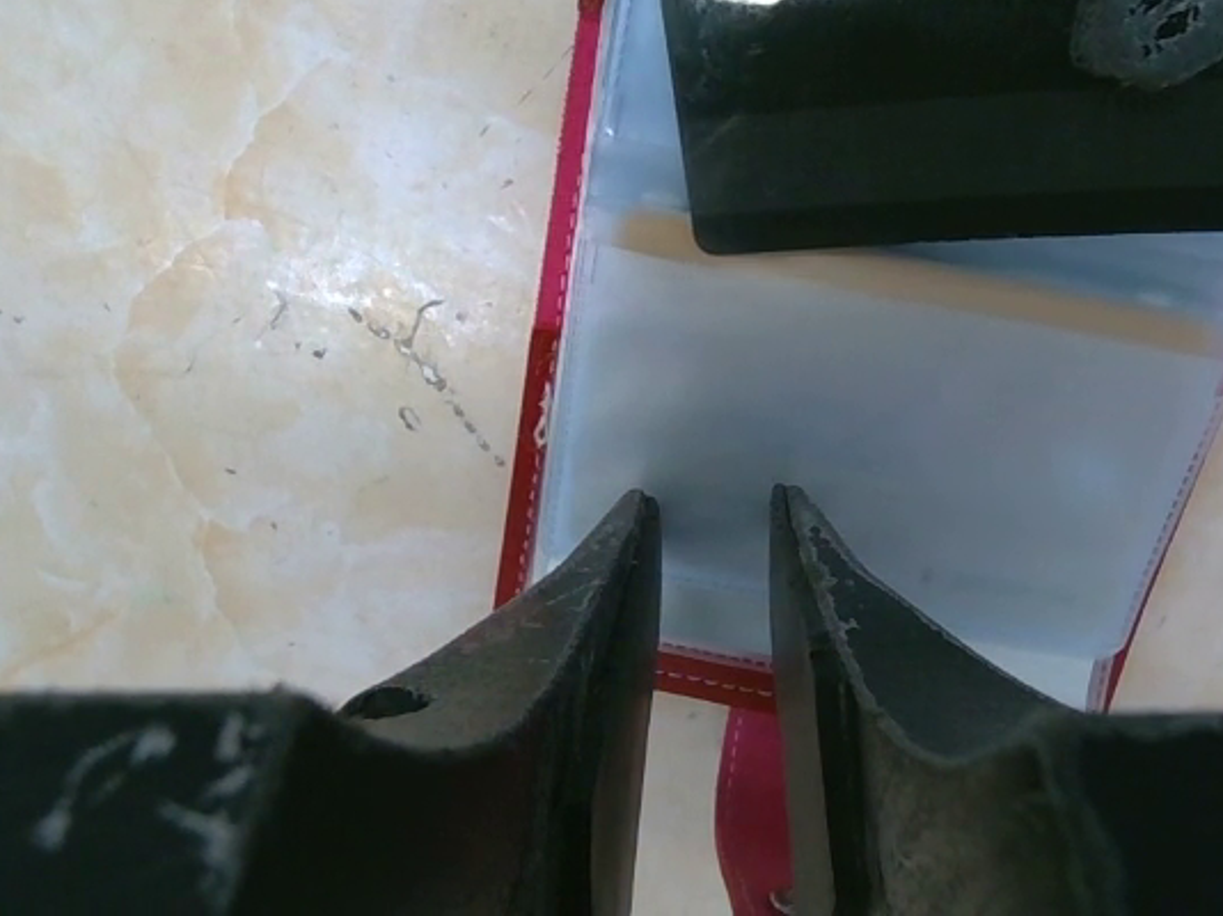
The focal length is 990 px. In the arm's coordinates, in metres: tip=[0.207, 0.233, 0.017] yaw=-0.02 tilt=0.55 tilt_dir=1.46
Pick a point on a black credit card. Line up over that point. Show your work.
Black credit card: pixel (1038, 72)
Spot straight below the gripper: (713, 506)
Gap right in the image ~ 0.037 m
Gap up in the image ~ 0.064 m
Image right, in the arm's axes = (cos(yaw), sin(yaw)) = (cos(-0.02), sin(-0.02)) = (1.000, -0.020)
Image up, in the arm's axes = (-sin(yaw), cos(yaw)) = (0.020, 1.000)
Move = gap right * image right + gap up * image up = 0.037 * (1.000, -0.020) + 0.064 * (0.020, 1.000) = (0.038, 0.063) m
Target = tip + move = (0.207, 0.233) + (0.038, 0.063) = (0.245, 0.296) m
Distance to move = sqrt(0.038**2 + 0.063**2) = 0.074 m
Lined up already (within 0.02 m)? 0.074 >= 0.02, so no
